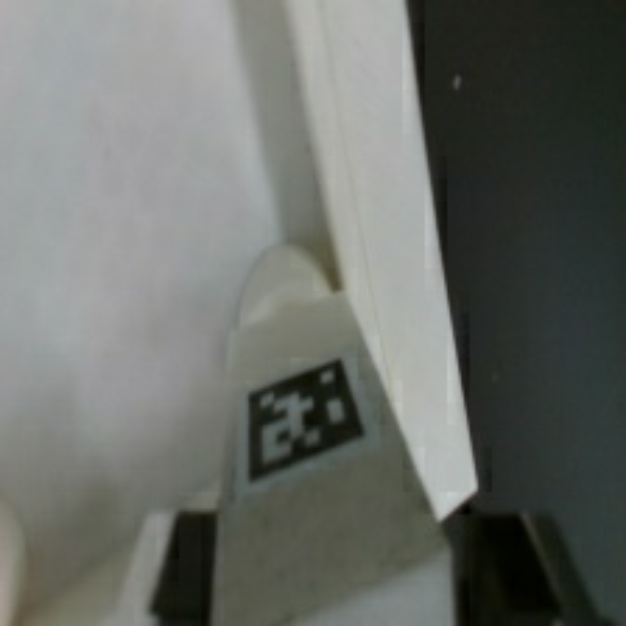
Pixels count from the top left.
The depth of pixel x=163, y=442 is 15.0 cm.
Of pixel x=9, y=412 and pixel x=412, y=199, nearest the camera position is pixel x=412, y=199.
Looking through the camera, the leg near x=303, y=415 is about 8.0 cm away.
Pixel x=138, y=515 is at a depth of 15.4 cm.
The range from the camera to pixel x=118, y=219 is 13.6 cm.
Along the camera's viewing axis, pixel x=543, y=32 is 14.7 cm out.
